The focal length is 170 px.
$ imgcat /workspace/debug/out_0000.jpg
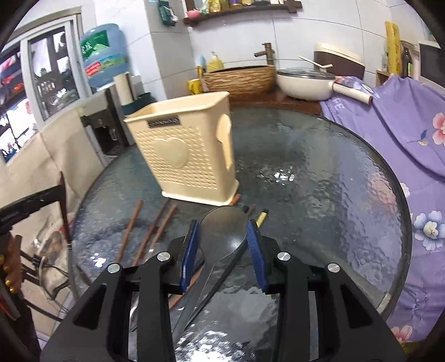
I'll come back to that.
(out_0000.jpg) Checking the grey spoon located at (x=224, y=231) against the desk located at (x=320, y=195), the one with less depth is the grey spoon.
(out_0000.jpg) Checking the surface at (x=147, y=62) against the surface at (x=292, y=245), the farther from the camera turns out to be the surface at (x=147, y=62).
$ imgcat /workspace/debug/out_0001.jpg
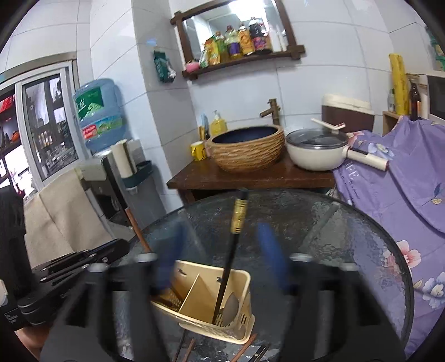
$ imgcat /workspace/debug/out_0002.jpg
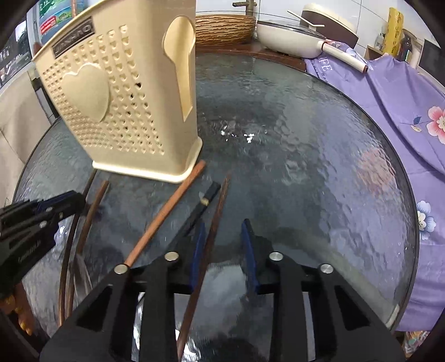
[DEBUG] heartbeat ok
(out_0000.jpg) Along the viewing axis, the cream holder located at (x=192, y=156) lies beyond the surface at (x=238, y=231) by 9.4 cm.
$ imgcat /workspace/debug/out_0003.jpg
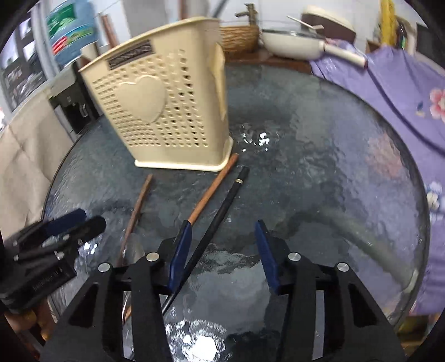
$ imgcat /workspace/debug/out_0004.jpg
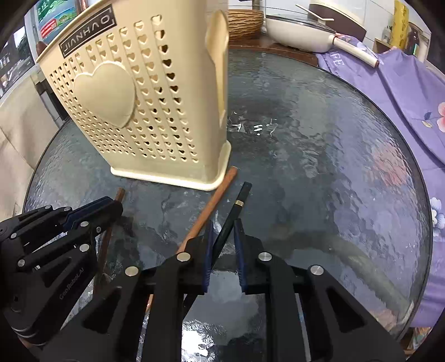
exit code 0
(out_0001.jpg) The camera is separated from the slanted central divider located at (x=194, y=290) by 18.8 cm.
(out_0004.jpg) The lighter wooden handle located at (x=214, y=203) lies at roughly 13.8 cm from the camera.
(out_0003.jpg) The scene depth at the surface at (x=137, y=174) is 21.4 cm.
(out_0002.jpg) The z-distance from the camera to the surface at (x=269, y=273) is 6.9 cm.
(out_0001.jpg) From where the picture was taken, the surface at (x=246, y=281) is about 16.0 cm away.
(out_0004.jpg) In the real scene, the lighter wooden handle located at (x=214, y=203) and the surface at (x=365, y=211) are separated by 15.5 cm, point to point.
